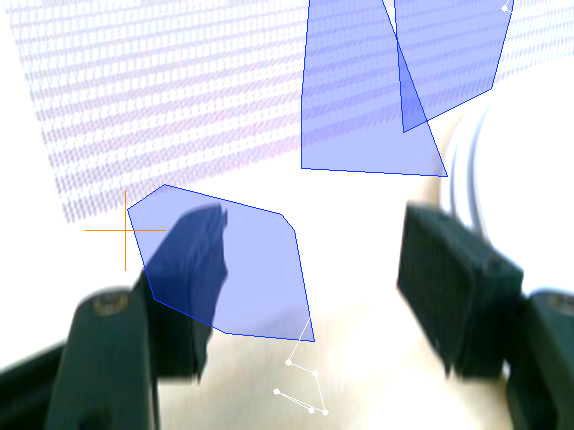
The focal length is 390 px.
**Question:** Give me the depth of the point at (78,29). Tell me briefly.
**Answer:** It's roughly 193 mm from the lens.

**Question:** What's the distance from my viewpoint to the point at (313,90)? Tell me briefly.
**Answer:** I'd estimate 193 mm.

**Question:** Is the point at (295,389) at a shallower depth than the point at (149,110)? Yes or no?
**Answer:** Yes.

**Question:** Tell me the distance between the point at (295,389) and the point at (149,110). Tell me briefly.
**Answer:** About 130 mm apart.

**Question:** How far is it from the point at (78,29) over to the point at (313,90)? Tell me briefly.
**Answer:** Around 122 mm.

